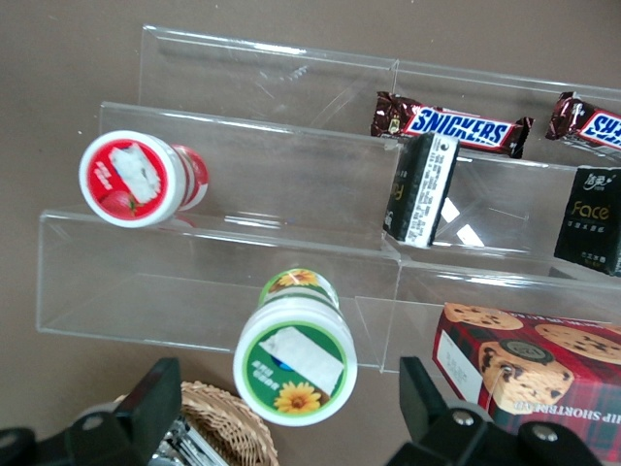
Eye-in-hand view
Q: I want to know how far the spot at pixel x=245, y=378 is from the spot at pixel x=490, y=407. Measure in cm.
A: 11.4 centimetres.
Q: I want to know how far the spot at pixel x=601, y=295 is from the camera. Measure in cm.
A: 24.8 centimetres.
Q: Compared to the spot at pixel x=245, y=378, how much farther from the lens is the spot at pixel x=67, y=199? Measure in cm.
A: 21.3 centimetres.
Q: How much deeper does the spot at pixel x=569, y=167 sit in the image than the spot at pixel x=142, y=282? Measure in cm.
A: 4.8 centimetres.
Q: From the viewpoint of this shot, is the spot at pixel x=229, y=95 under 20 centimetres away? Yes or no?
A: No.
